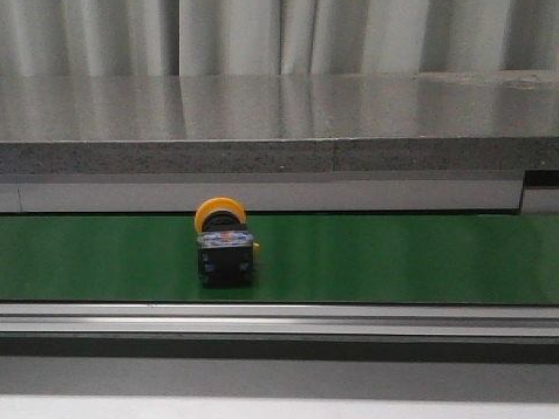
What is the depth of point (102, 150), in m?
0.656
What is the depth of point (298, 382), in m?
0.392
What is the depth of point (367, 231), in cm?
45.3
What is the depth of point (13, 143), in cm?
66.0
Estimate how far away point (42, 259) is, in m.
0.419
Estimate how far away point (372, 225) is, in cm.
46.1
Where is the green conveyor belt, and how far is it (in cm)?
(56, 259), 41.9 cm
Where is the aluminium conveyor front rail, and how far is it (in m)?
(56, 320), 0.369 m
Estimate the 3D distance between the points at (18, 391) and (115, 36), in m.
1.042
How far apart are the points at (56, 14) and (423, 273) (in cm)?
114.7
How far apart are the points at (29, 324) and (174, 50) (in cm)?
100.7
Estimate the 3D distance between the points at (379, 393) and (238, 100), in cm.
99.1
